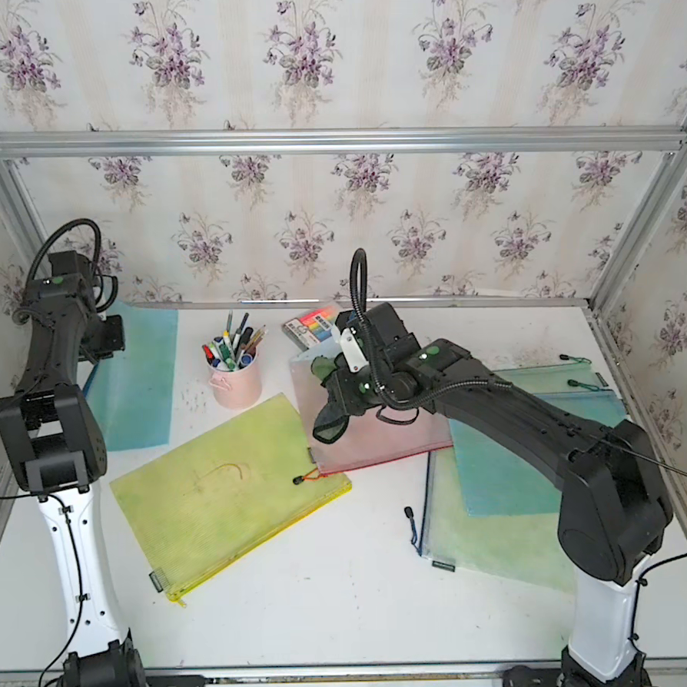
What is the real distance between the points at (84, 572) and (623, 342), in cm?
112.8
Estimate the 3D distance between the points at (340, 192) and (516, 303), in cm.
49.4
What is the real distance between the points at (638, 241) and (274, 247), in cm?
73.5
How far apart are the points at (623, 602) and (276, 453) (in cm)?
59.3
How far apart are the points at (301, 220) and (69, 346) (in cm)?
57.3
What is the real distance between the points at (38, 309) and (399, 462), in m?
0.616
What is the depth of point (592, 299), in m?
1.273
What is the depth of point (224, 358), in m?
0.986
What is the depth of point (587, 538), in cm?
51.3
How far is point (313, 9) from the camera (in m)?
0.846
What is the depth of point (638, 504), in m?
0.526
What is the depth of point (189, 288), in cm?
123.5
